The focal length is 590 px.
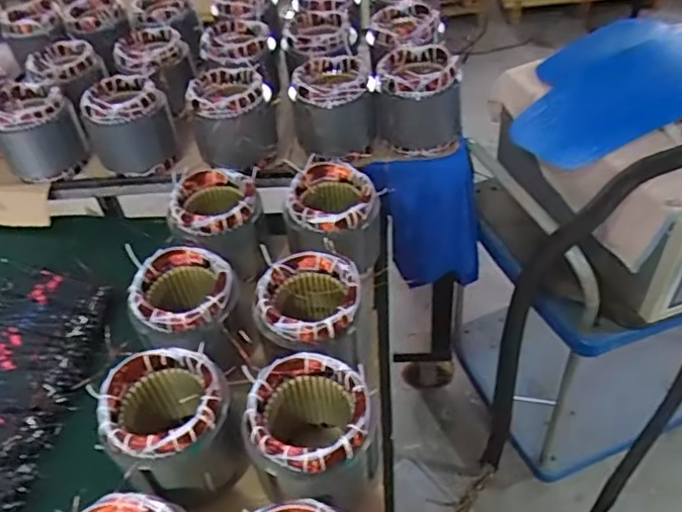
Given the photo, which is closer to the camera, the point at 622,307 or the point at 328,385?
the point at 328,385

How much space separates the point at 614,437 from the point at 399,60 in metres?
1.06

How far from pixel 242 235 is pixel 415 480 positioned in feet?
3.08

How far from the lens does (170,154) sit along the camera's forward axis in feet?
3.89

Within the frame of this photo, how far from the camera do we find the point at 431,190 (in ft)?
3.85

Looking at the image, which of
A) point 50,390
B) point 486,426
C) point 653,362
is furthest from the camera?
point 486,426

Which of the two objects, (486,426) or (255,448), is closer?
(255,448)

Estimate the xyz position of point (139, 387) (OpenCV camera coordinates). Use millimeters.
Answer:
(-254, 165, 734)

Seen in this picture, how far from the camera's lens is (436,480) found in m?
1.58

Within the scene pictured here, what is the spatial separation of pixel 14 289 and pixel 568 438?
1.28 metres

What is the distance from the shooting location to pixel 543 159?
1182mm

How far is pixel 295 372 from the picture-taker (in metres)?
0.72

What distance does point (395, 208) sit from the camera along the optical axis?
118.3cm

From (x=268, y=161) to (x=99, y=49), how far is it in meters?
0.53

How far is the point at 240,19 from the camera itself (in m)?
1.42

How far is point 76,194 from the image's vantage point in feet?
3.96

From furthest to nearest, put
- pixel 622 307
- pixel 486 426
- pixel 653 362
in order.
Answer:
1. pixel 486 426
2. pixel 653 362
3. pixel 622 307

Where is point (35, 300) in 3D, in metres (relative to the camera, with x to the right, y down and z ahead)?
(-0.526, 0.076, 1.003)

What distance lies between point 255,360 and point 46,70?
33.21 inches

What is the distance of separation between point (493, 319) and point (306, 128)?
95.9 cm

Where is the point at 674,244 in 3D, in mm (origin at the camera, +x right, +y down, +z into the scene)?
(514, -18, 910)

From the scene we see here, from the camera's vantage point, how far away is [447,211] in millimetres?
1218

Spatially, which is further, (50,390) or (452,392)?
(452,392)
